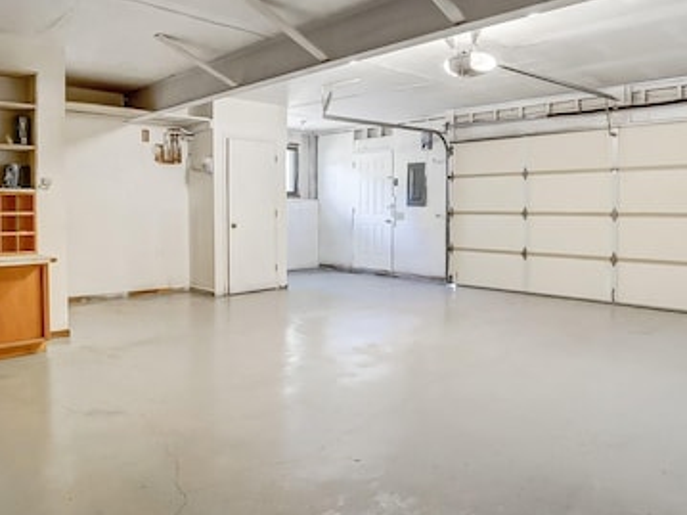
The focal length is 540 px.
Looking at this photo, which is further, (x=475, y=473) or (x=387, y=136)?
(x=387, y=136)

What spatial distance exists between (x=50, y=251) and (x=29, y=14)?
2050 millimetres

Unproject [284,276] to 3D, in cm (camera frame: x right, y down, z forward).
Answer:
(-88, 26, 843)

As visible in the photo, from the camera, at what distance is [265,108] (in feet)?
26.2

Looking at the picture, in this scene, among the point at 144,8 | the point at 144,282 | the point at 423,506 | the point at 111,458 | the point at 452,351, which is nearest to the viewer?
the point at 423,506

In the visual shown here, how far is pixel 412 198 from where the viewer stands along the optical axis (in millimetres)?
9397

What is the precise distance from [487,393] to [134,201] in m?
5.73

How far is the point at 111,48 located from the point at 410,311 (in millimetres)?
4241

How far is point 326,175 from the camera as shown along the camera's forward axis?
35.9 ft

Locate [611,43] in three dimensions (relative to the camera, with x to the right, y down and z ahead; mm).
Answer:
(2499, -1999, 4726)

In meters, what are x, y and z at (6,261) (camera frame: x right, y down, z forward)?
(-2.65, 0.01, 4.52)

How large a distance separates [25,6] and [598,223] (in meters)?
6.56

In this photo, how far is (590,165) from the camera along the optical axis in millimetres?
6908

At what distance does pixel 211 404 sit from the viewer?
357 centimetres

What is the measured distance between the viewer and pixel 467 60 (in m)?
4.51

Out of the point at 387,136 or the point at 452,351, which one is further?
the point at 387,136

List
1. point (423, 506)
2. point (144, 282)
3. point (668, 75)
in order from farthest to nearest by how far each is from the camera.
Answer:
point (144, 282) → point (668, 75) → point (423, 506)

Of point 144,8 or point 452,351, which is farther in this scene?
point 452,351

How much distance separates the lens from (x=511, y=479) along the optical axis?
8.30 feet

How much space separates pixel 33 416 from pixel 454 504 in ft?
8.39

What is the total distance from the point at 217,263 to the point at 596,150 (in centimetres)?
535

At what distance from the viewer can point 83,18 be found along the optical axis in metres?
4.29

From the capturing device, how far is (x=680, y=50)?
195 inches
